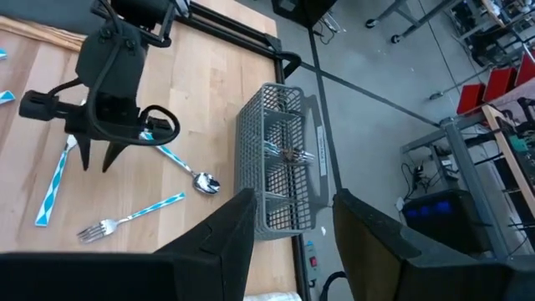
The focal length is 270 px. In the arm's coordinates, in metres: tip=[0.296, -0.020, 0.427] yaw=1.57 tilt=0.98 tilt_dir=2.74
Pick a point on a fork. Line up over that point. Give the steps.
Fork: at (104, 228)
Spot straight below the gripper: (142, 275)
Gap right in the picture ~ -0.072 m
Gap up in the picture ~ 0.065 m
Picture right, in the arm's axes = (cos(yaw), sin(yaw)) = (cos(1.57), sin(1.57)) = (0.001, 1.000)
Picture up, in the arm's axes = (-sin(yaw), cos(yaw)) = (-1.000, 0.001)
Move = gap right * picture right + gap up * picture up = -0.072 * (0.001, 1.000) + 0.065 * (-1.000, 0.001) = (-0.065, -0.072) m
Target = tip + move = (0.296, -0.020) + (-0.065, -0.072) = (0.231, -0.092) m
Length of the move = sqrt((-0.065)**2 + (-0.072)**2) = 0.097 m
Lined up before moving (within 0.02 m)? 0.097 >= 0.02, so no
